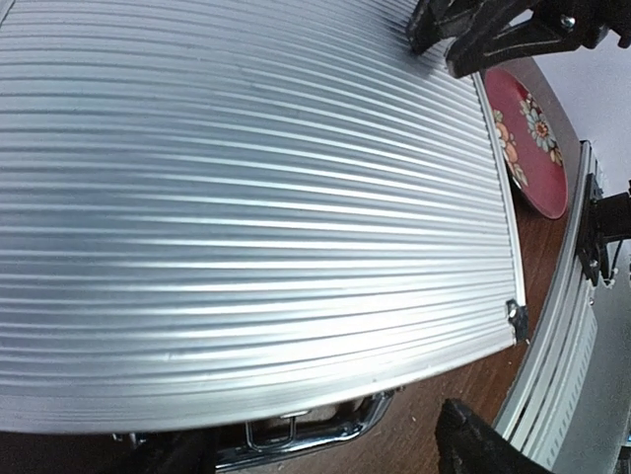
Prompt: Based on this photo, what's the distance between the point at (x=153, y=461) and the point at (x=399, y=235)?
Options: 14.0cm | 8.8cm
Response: 8.8cm

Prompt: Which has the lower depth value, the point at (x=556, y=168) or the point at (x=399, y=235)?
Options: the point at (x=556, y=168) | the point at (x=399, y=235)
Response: the point at (x=399, y=235)

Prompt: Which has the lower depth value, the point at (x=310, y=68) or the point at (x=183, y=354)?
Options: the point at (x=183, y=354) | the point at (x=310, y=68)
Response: the point at (x=183, y=354)

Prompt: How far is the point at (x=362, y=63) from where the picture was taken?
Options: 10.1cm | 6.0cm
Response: 10.1cm

